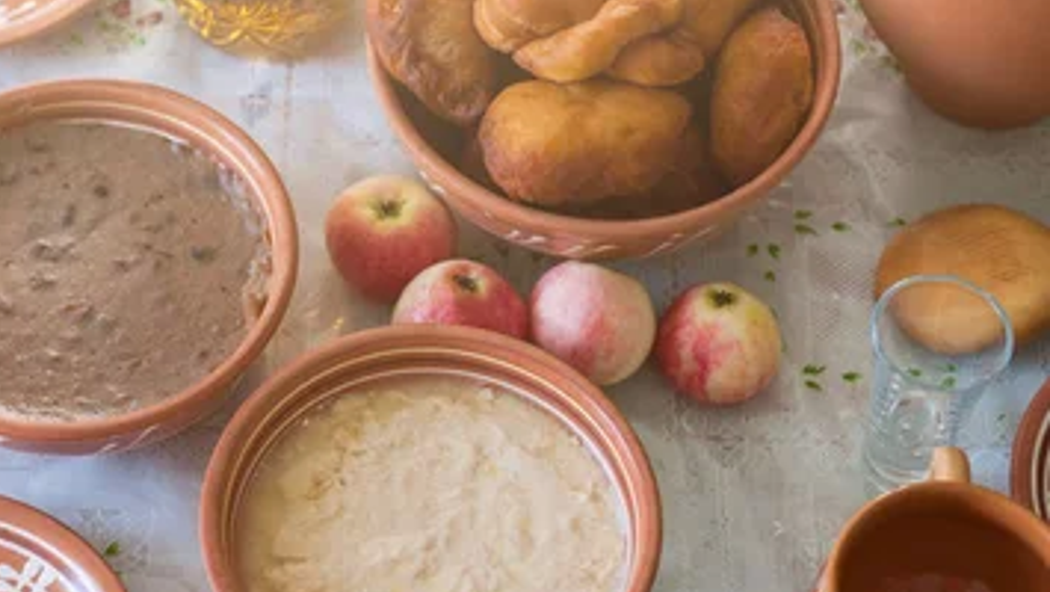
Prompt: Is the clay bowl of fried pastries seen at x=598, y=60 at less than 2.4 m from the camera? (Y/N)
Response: Y

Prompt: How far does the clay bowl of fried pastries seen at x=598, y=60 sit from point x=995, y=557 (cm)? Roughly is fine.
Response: 26 cm

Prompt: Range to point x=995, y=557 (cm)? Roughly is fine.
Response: 126 cm

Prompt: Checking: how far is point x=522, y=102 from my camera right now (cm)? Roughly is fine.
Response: 134 cm

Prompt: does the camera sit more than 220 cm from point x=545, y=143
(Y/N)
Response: N

